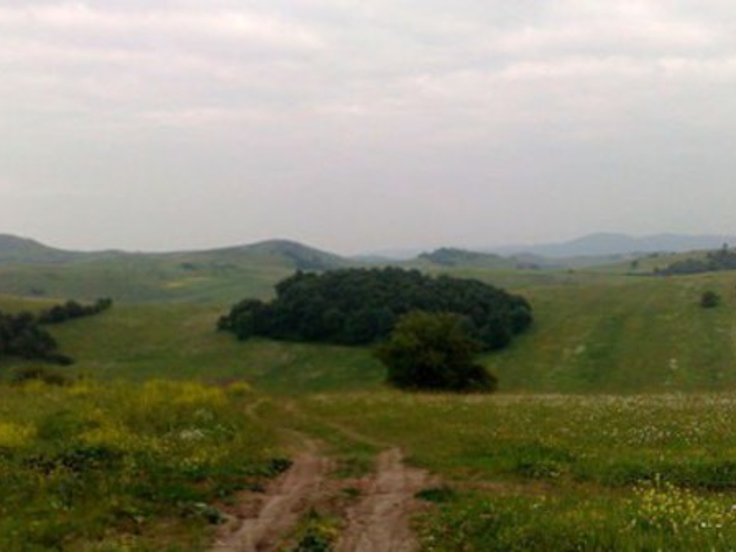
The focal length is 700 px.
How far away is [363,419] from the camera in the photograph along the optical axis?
102ft

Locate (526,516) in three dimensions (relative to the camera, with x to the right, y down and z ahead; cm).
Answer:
(281, 426, 1237)

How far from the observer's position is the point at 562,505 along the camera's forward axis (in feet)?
43.6

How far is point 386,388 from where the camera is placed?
5270cm

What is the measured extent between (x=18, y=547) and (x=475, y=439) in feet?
49.1

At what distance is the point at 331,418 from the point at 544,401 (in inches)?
434

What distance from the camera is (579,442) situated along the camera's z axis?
20.7 metres

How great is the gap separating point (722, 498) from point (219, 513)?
9.87m

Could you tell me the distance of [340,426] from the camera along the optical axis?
97.6 feet

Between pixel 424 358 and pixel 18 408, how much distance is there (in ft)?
105

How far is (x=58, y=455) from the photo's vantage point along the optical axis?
1731 centimetres

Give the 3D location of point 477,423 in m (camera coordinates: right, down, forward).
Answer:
(4.27, 5.75, 27.35)

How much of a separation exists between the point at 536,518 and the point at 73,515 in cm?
835

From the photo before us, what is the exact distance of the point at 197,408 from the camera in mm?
26959

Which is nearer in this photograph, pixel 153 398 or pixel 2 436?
pixel 2 436

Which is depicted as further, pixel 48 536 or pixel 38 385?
pixel 38 385

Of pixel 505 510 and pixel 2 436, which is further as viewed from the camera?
pixel 2 436

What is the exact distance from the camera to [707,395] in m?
37.5

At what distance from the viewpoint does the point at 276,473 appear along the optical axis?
62.0 ft

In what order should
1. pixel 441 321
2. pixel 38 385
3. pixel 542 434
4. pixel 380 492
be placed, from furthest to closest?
1. pixel 441 321
2. pixel 38 385
3. pixel 542 434
4. pixel 380 492

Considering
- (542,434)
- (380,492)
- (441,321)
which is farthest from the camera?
(441,321)

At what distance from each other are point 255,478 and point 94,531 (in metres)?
5.75

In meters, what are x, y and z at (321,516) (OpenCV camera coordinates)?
(-0.94, 4.89, 14.31)
